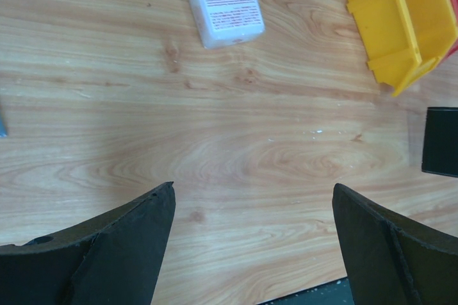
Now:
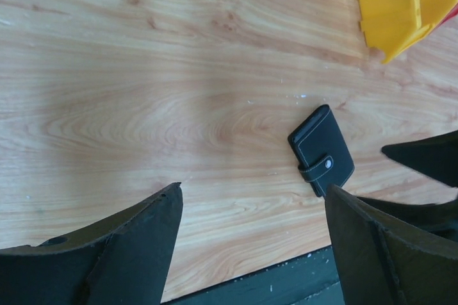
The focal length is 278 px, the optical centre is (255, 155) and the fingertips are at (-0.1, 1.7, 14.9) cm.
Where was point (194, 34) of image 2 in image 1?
[220, 89]
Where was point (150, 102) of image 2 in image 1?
[188, 145]
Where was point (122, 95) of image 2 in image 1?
[166, 141]
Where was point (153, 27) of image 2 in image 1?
[189, 87]
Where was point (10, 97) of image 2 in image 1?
[88, 148]
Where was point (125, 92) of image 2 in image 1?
[169, 139]
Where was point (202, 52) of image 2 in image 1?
[228, 102]
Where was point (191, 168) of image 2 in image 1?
[222, 199]
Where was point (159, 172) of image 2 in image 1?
[196, 203]
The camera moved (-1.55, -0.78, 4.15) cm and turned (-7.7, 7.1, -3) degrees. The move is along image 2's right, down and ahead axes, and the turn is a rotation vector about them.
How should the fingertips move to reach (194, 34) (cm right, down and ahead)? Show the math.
Same point in image 1: (220, 89)
Lens distortion: small
With the camera's turn undone = (220, 89) rotated by (7.7, -7.1, 3) degrees = (187, 43)
Parallax in y = 43 − 34 = 9 px, too small to triangulate
Estimated depth ≈ 24.9 cm
Right of the camera = (x − centre x) × depth / focal length = (194 − 255) × 24.9 / 278 = -5.5 cm
Down from the camera = (y − centre y) × depth / focal length = (34 − 155) × 24.9 / 278 = -10.8 cm
From the fingertips = (right, down, depth) − fingertips = (-5.5, -10.8, 24.9) − (-0.1, 1.7, 14.9) = (-5.4, -12.5, 10.0) cm
Between the fingers? no
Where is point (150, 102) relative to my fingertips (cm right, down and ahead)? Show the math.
Same point in image 1: (188, 145)
Lens distortion: small
With the camera's turn undone = (188, 145) rotated by (7.7, -7.1, 3) degrees = (151, 101)
Parallax in x = 151 − 150 = 1 px, too small to triangulate
Estimated depth ≈ 23.6 cm
Right of the camera = (x − centre x) × depth / focal length = (150 − 255) × 23.6 / 278 = -8.9 cm
Down from the camera = (y − centre y) × depth / focal length = (102 − 155) × 23.6 / 278 = -4.5 cm
From the fingertips = (right, down, depth) − fingertips = (-8.9, -4.5, 23.6) − (-0.1, 1.7, 14.9) = (-8.8, -6.2, 8.7) cm
Between the fingers? no
